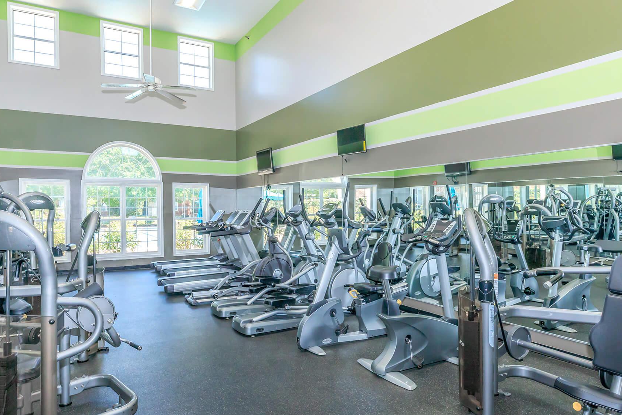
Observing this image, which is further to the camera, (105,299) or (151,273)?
(151,273)

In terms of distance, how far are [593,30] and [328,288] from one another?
3352 mm

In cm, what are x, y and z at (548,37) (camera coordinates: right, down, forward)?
(219, -157, 393)

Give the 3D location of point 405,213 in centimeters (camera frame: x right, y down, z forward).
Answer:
(126, 9, 549)

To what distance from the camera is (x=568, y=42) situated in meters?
3.79

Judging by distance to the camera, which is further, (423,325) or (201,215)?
(201,215)

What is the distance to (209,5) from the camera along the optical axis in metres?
8.54

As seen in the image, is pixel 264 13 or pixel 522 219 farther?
pixel 264 13

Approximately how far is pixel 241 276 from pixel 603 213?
4795mm

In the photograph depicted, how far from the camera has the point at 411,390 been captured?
3.11 meters

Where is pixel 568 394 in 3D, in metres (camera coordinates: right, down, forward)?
(1.46, 1.07, 2.36)

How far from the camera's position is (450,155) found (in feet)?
15.9

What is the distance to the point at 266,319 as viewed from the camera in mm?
4690

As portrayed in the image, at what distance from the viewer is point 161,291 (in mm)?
6732

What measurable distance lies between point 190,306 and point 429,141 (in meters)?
4.03

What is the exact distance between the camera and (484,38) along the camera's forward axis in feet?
14.7

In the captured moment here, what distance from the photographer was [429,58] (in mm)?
5115

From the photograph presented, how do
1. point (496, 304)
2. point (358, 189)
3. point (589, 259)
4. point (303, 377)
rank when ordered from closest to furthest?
point (496, 304)
point (303, 377)
point (589, 259)
point (358, 189)

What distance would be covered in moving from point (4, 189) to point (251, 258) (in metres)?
5.76

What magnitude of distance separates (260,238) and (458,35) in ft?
19.7

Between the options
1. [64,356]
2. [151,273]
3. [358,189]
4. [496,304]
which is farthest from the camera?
[151,273]

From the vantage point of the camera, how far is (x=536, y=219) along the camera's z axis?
4382 millimetres

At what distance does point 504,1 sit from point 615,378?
3567 mm
